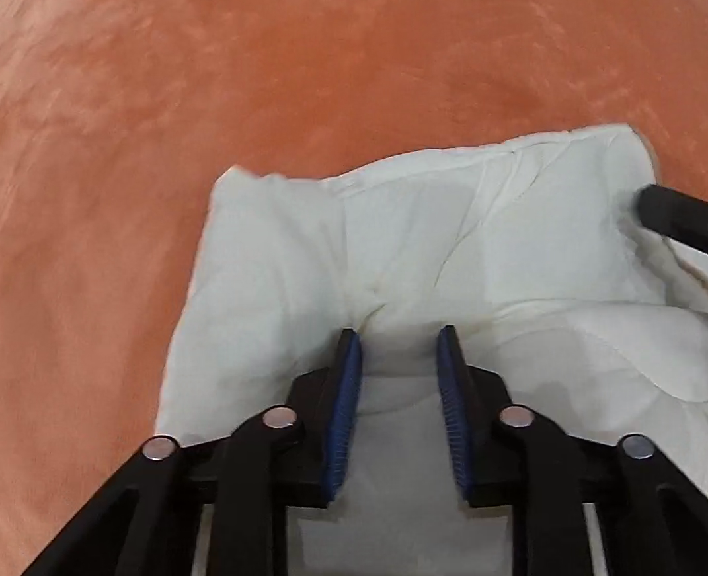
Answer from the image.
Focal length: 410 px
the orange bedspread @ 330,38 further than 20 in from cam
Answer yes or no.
No
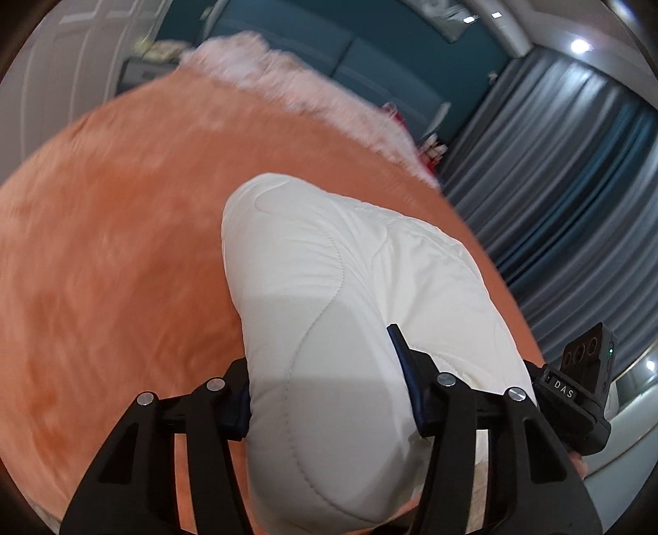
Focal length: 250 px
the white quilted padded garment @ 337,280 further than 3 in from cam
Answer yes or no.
Yes
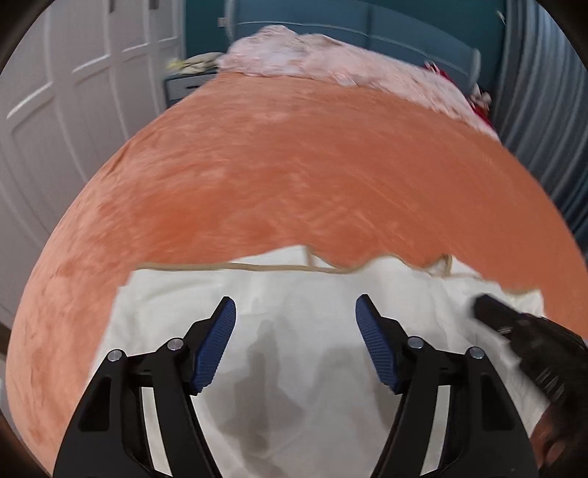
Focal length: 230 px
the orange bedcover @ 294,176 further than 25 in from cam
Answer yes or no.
No
